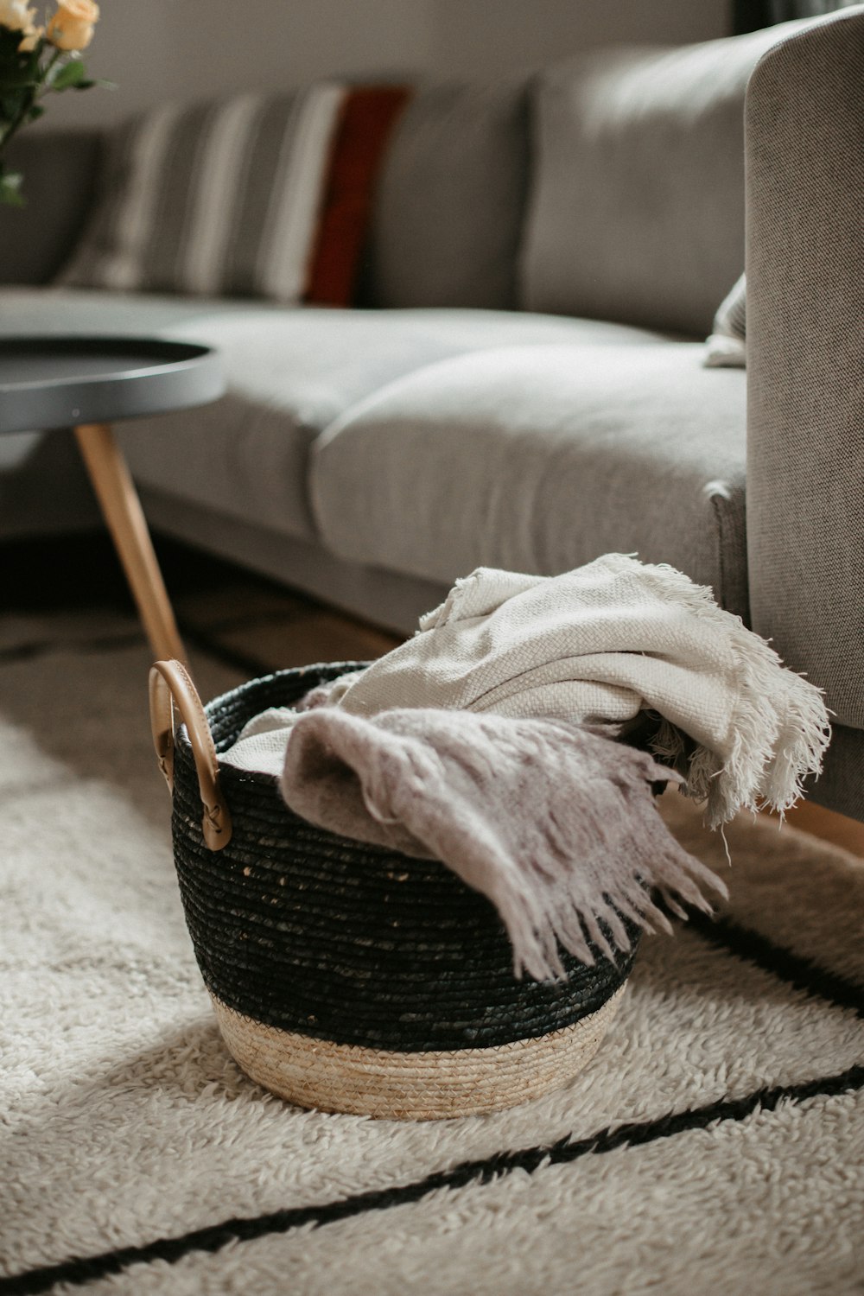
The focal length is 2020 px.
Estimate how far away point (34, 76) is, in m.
2.549
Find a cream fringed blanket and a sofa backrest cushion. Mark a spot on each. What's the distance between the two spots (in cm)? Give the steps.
Cream fringed blanket: at (539, 756), depth ≈ 164.6 cm
Sofa backrest cushion: at (640, 183), depth ≈ 324.1 cm
Offset in the image plane ≈ 86.9 cm
Depth offset = 324.1 - 164.6 = 159.5 cm
Distance = sqrt(offset in the image plane^2 + depth offset^2) = sqrt(86.9^2 + 159.5^2) = 181.6 cm
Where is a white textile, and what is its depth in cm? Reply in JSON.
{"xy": [601, 673], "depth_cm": 176.0}
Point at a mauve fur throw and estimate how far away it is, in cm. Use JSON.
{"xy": [503, 819], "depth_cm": 161.0}
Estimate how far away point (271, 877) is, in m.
1.738
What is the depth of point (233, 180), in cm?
431.0
